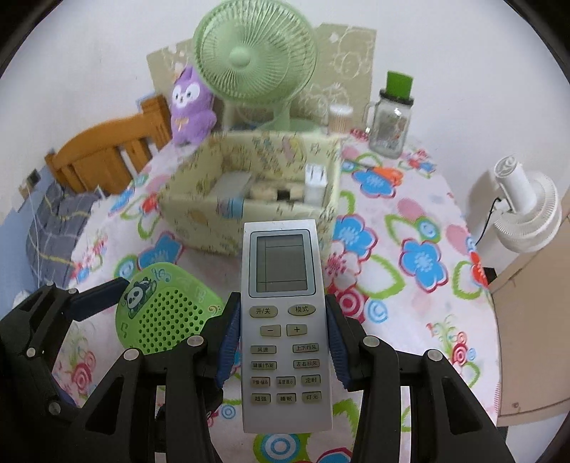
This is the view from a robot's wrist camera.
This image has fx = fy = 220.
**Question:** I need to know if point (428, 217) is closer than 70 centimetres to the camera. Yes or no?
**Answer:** Yes

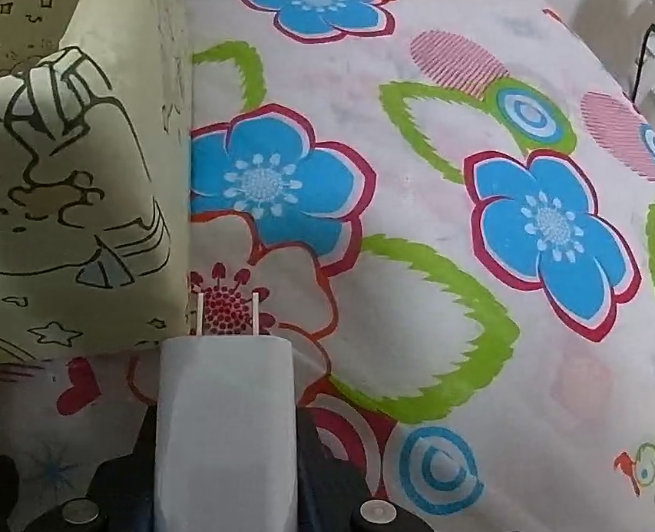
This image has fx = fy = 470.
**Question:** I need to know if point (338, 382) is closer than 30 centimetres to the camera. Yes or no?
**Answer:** Yes

